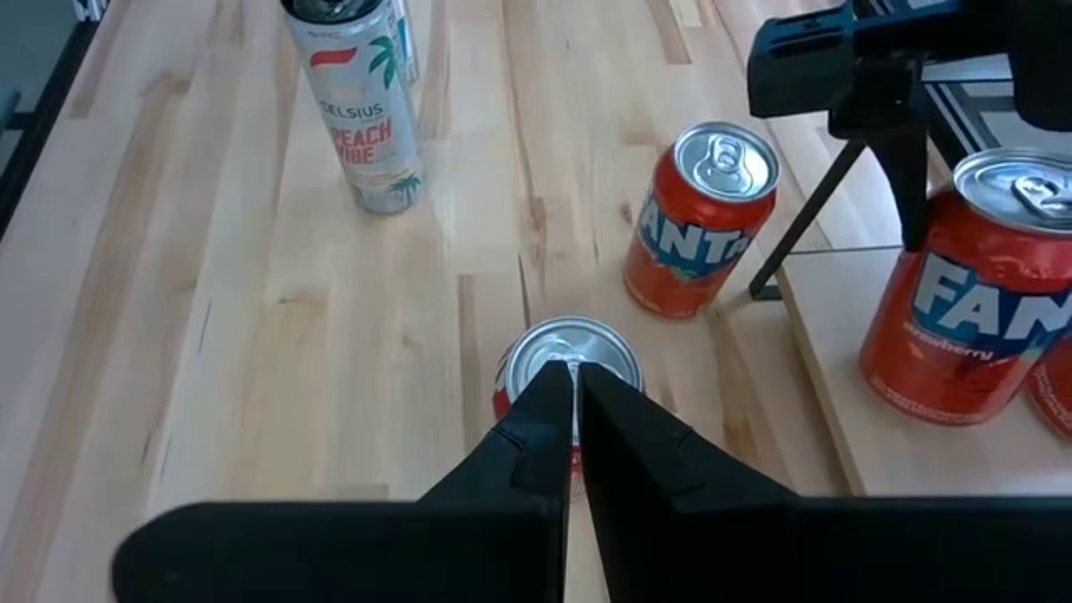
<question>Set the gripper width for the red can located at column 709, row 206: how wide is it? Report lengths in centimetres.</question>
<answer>about 6 cm</answer>
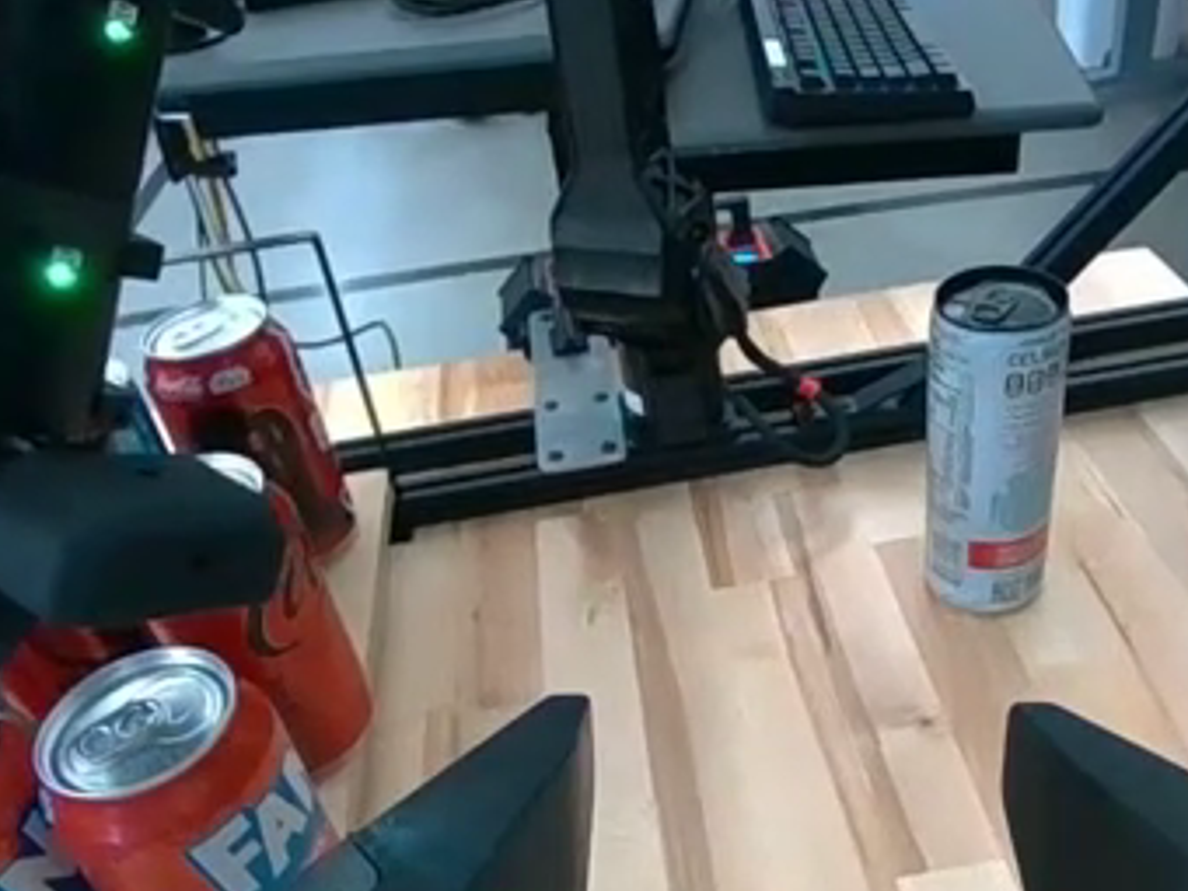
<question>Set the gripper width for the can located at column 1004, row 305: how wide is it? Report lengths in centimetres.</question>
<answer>about 5 cm</answer>
